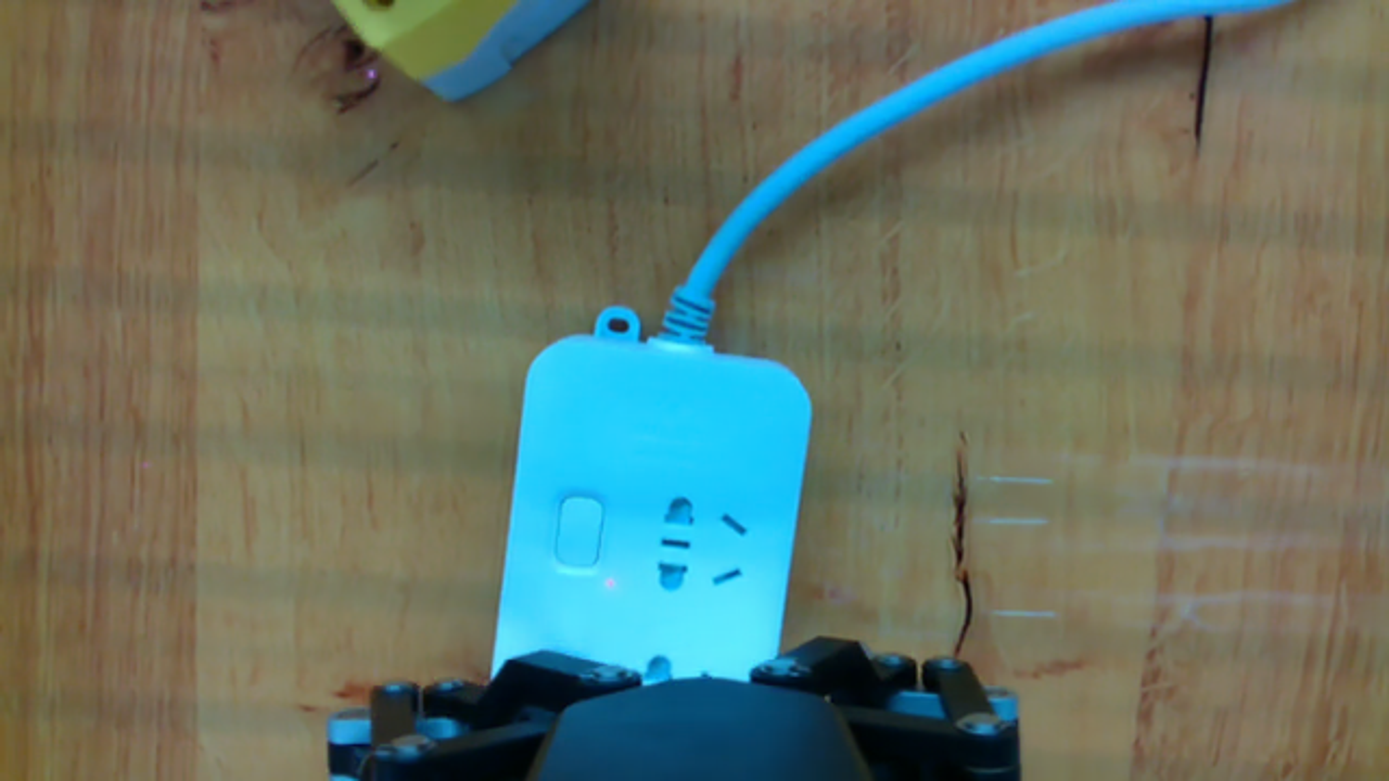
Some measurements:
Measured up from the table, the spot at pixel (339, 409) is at 0.0 inches.
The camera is 10.9 inches above the table.
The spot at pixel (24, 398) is 0.0 inches above the table.
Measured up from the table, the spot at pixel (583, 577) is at 1.1 inches.
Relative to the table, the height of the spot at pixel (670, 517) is 1.1 inches.
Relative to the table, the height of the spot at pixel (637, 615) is 1.1 inches.
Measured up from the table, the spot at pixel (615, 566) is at 1.1 inches.
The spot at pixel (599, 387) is 1.1 inches above the table.
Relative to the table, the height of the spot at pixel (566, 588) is 1.1 inches.
